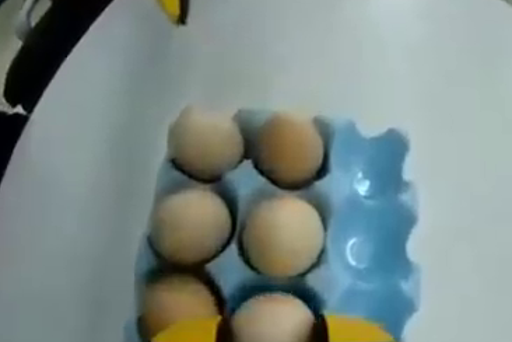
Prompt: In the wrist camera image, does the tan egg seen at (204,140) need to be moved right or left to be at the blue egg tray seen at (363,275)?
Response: right

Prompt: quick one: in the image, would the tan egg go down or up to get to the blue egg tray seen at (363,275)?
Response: down

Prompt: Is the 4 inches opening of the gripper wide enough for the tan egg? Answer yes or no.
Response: yes

